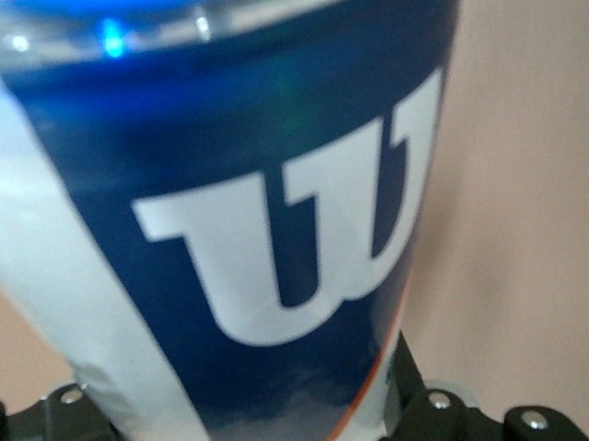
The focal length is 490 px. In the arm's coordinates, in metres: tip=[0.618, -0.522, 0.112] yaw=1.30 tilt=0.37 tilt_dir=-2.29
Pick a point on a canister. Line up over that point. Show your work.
Canister: at (246, 191)
Going straight down, the gripper lands at: (269, 365)
Error right in the image ≈ 0.036 m (as if seen from straight overhead; perspective puts the point's pixel left of the landing spot)
Error up in the image ≈ 0.055 m
Image right, in the arm's axes = (cos(yaw), sin(yaw)) = (cos(1.30), sin(1.30)) = (0.267, 0.964)
Image up, in the arm's axes = (-sin(yaw), cos(yaw)) = (-0.964, 0.267)
Move = error right × image right + error up × image up = 0.036 × (0.267, 0.964) + 0.055 × (-0.964, 0.267) = (-0.043, 0.049) m
Target = tip + move = (0.618, -0.522) + (-0.043, 0.049) = (0.575, -0.473) m
Distance to move = √((-0.043)² + 0.049²) = 0.065 m
Already lined up (within 0.02 m)? 0.065 ≥ 0.02, so no
